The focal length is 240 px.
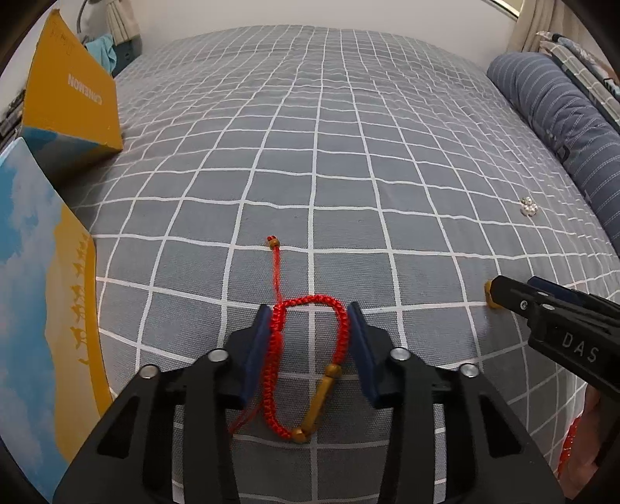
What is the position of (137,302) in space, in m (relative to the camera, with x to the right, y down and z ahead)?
(-0.106, 0.030, 0.118)

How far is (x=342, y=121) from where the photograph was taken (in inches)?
9.79

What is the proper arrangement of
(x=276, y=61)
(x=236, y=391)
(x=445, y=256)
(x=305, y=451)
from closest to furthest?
1. (x=236, y=391)
2. (x=305, y=451)
3. (x=445, y=256)
4. (x=276, y=61)

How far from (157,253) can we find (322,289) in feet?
0.366

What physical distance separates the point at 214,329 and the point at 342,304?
7.1cm

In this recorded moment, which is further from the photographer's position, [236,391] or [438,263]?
[438,263]

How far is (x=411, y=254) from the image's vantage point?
146mm

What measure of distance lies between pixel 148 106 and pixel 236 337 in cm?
48.2

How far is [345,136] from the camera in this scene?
228 mm

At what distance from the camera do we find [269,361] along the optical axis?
0.108 meters

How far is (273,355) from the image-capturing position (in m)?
0.110

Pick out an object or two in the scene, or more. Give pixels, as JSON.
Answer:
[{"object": "red braided bracelet", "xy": [306, 356]}]

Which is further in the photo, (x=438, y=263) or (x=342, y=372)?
(x=438, y=263)

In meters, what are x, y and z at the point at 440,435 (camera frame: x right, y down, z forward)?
(0.072, 0.099, 0.087)

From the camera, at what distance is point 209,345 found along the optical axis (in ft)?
0.366

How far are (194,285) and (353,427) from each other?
0.382ft

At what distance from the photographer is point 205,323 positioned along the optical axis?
117 millimetres

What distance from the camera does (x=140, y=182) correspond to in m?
0.177
